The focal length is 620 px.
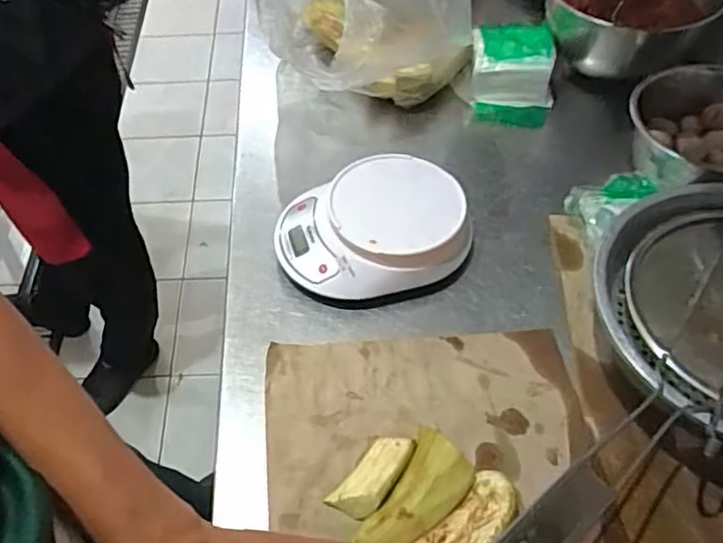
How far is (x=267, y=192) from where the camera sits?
725 millimetres

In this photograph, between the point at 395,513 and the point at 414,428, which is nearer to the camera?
the point at 395,513

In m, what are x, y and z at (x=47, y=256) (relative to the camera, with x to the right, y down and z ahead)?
(-0.515, -0.024, 0.977)

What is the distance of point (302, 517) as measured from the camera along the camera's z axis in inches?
19.35

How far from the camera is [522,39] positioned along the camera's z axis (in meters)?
0.823

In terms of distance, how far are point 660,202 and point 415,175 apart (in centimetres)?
23.4

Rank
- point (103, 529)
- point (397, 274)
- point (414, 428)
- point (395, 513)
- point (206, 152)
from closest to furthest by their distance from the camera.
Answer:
1. point (103, 529)
2. point (395, 513)
3. point (414, 428)
4. point (397, 274)
5. point (206, 152)

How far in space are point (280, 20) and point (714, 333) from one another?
22.45 inches

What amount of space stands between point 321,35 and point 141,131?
154.1 cm

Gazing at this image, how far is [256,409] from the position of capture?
1.815 feet

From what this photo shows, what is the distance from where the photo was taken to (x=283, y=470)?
51.6cm

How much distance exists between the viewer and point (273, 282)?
2.089 feet

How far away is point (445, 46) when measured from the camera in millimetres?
728

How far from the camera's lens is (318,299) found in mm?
620

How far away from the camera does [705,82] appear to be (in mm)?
741

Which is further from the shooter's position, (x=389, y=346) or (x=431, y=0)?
(x=431, y=0)

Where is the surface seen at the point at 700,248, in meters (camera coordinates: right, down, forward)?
(0.316, -0.022, 0.613)

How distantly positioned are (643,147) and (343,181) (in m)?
0.327

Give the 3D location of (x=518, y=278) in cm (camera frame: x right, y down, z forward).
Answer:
(16.0, 0.8, 65.5)

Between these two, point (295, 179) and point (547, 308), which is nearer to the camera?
point (547, 308)

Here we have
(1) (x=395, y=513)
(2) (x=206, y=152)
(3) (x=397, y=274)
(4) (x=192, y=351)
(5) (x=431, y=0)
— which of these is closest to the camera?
(1) (x=395, y=513)

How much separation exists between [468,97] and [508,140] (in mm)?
78

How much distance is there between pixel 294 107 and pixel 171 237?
113.8 centimetres
